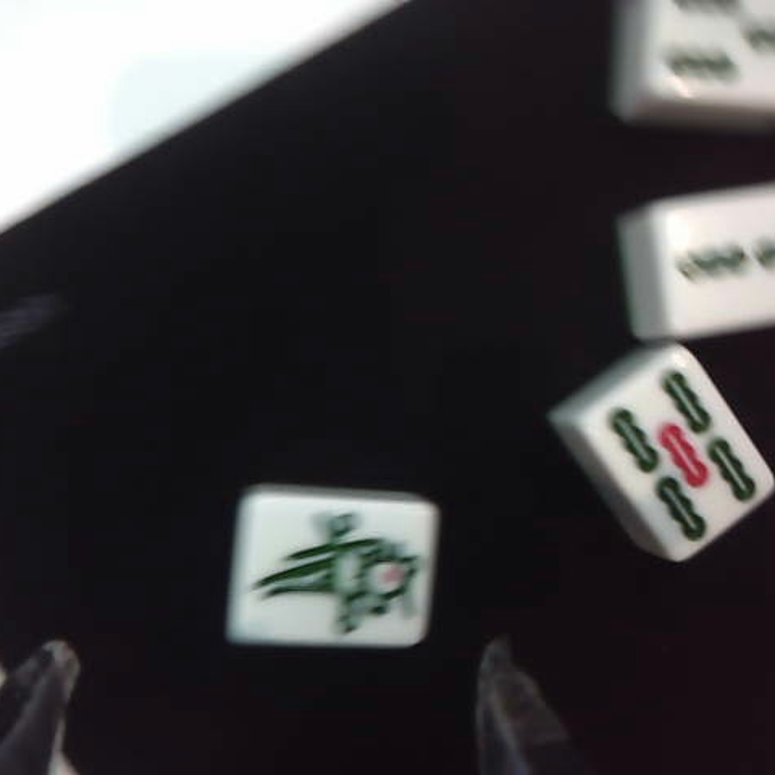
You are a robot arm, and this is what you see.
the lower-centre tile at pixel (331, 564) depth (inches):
6.6
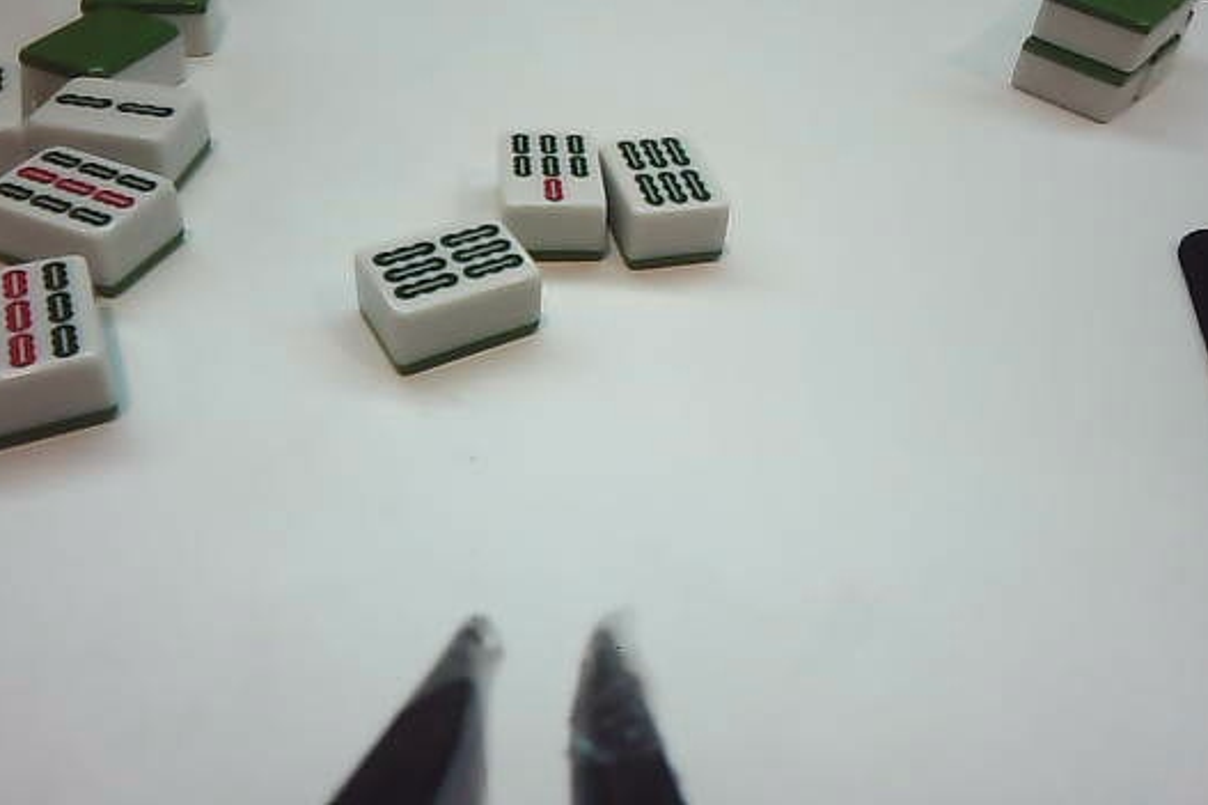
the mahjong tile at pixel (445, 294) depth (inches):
11.3
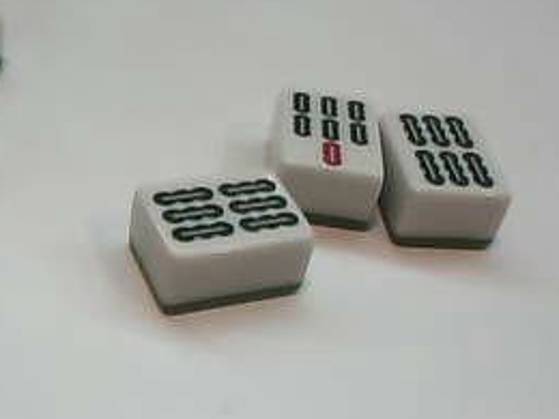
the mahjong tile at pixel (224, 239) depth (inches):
10.7
